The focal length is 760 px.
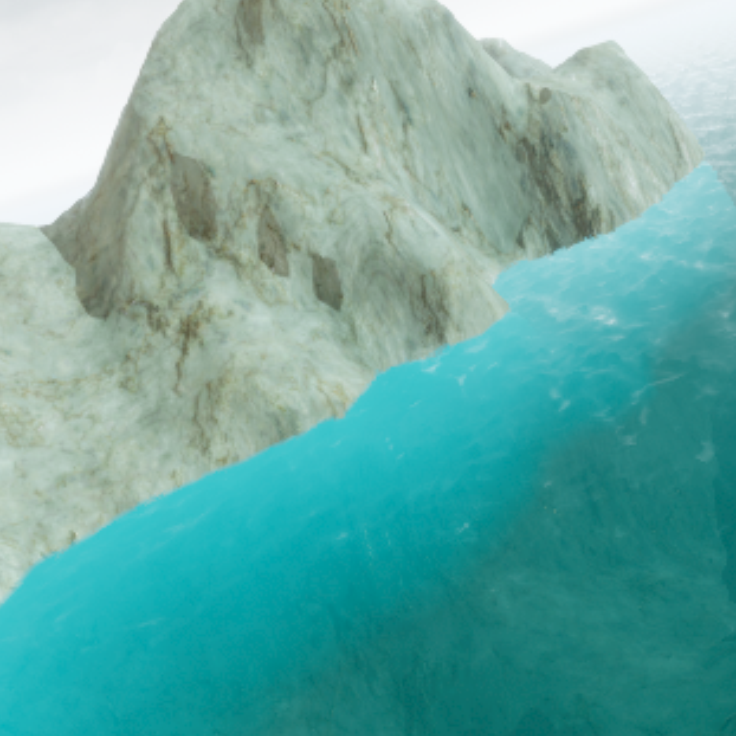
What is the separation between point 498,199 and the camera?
28527mm

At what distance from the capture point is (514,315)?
79.5ft

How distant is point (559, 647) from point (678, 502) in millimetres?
8612

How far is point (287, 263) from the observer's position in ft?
76.2

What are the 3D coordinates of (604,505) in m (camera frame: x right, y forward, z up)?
(7.46, 23.78, -4.25)

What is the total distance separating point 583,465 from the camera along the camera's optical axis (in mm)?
24099

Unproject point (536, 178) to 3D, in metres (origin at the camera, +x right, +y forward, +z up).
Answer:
(6.48, 28.55, 7.35)

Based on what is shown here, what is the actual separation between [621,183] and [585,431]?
11165 mm

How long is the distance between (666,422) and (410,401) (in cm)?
950

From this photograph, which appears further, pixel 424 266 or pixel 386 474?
pixel 424 266

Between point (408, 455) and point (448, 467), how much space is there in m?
1.18

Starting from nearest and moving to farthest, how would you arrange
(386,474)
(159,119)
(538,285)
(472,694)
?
(472,694)
(386,474)
(159,119)
(538,285)

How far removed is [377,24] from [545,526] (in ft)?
60.6

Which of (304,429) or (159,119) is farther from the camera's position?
(159,119)

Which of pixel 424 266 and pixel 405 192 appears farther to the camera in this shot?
pixel 405 192

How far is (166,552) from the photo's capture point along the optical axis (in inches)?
748

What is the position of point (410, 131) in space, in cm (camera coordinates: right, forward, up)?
(158, 2721, 871)

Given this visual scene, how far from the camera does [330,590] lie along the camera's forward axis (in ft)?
63.0

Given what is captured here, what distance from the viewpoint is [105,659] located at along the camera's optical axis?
688 inches

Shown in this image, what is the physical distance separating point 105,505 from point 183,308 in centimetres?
626

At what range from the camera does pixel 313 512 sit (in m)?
19.8

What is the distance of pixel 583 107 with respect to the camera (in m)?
29.2

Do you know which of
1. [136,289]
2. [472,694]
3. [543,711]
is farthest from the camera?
[136,289]
